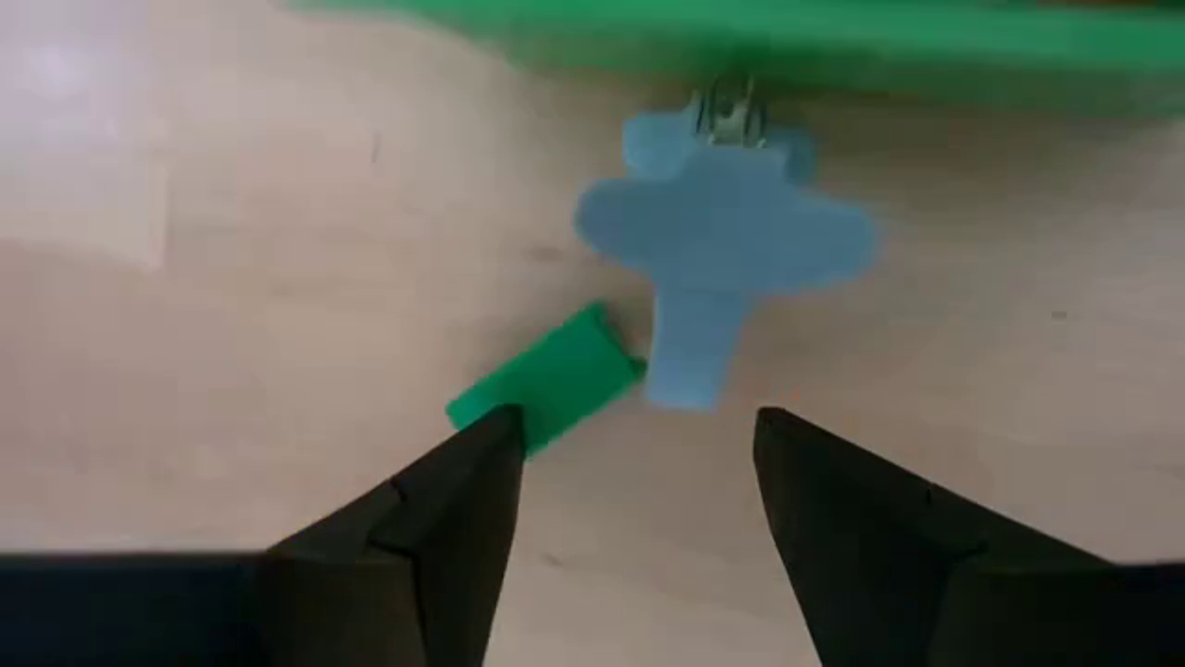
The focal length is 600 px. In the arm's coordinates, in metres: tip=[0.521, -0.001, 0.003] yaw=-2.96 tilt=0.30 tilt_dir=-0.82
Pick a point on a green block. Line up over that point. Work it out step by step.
Green block: pixel (574, 371)
Spot straight below the gripper: (653, 417)
Offset right in the image: about -0.015 m
Offset up in the image: about 0.010 m
Image right, in the arm's axes = (cos(yaw), sin(yaw)) = (cos(-2.96), sin(-2.96)) = (-0.984, -0.181)
Image up, in the arm's axes = (-sin(yaw), cos(yaw)) = (0.181, -0.984)
Move = offset right * image right + offset up * image up = -0.015 * (-0.984, -0.181) + 0.010 * (0.181, -0.984) = (0.017, -0.007) m
New position = tip + move = (0.521, -0.001) + (0.017, -0.007) = (0.538, -0.008) m
Distance to move = sqrt(0.017^2 + (-0.007)^2) = 0.018 m
Lined up before moving (within 0.02 m)? 0.018 < 0.02, so yes
